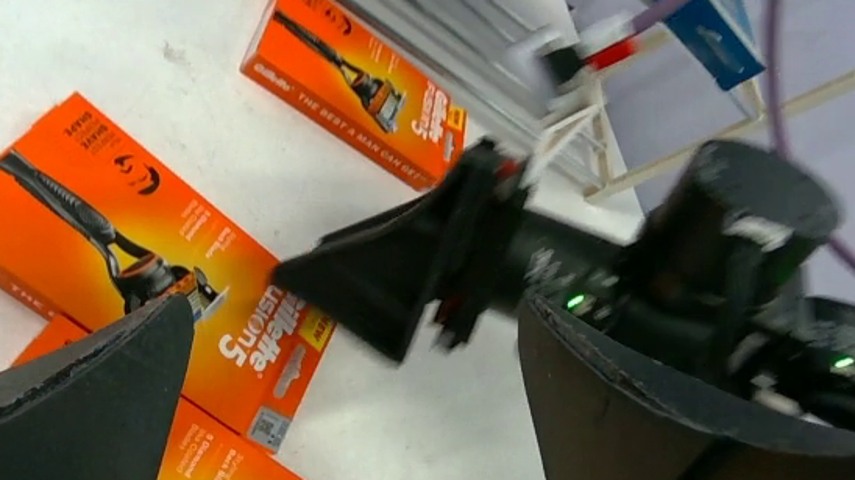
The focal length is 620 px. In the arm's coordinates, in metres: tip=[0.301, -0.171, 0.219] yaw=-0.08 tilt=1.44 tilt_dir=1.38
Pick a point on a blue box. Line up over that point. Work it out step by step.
Blue box: at (712, 25)
Spot straight below the gripper: (91, 435)
Offset right in the image ≈ 0.307 m
Offset up in the image ≈ 0.307 m
Image right, in the arm's axes = (cos(yaw), sin(yaw)) = (cos(-0.08), sin(-0.08)) = (0.997, -0.080)
Image up, in the arm's axes = (-sin(yaw), cos(yaw)) = (0.080, 0.997)
Move = offset right · image right + offset up · image up = 0.307 · (0.997, -0.080) + 0.307 · (0.080, 0.997) = (0.331, 0.282) m
Goal = tip + move = (0.301, -0.171) + (0.331, 0.282) = (0.632, 0.111) m
Distance to move = √(0.331² + 0.282²) = 0.435 m
Lined up to begin with (within 0.02 m)? 0.435 ≥ 0.02, so no
